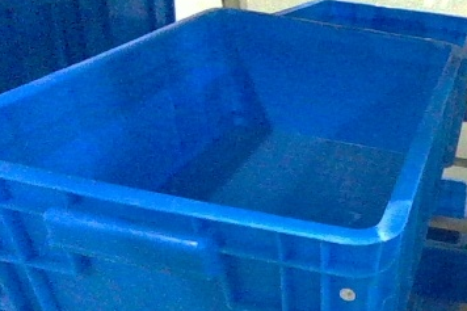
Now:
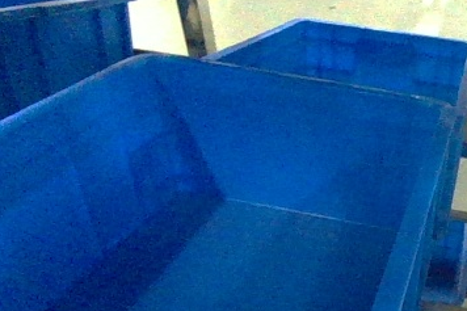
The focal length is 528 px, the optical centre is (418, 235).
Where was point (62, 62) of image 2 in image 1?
[123, 31]
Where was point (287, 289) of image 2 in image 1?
[328, 191]
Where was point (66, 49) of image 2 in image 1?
[126, 20]
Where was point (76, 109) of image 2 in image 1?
[172, 41]
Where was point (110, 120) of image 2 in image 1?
[192, 55]
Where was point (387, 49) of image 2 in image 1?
[399, 24]
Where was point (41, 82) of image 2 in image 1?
[107, 46]
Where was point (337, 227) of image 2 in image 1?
[365, 153]
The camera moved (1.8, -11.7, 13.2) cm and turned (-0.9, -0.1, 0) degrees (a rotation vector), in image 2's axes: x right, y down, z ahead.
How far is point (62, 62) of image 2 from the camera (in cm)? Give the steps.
Same point in image 1: (123, 31)
Lens distortion: small
Corrected for the turn = (123, 31) rotated by (0.9, 0.1, 0) degrees = (122, 22)
Disparity in x = 122 - 62 = 60 px
Pixels from centre = 122 - 418 = -296 px
Depth = (focal length · move right - pixels from centre · move ahead) / disparity = (528 · 1.8 - (-296) · 13.2) / 60 = (950.4 - (-3907.2)) / 60 = 4857.6 / 60 = 81.0 cm
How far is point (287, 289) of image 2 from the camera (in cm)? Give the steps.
Same point in image 1: (328, 191)
Lens distortion: small
Corrected for the turn = (328, 191) rotated by (0.9, 0.1, 0) degrees = (329, 183)
Disparity in y = 183 - 289 = -106 px
Pixels from centre = 183 - 235 = -52 px
Depth = (focal length · move down - pixels from centre · move ahead) / disparity = (528 · (-11.7) - (-52) · 13.2) / (-106) = (-6177.6 - (-686.4)) / (-106) = -5491.2 / (-106) = 51.8 cm
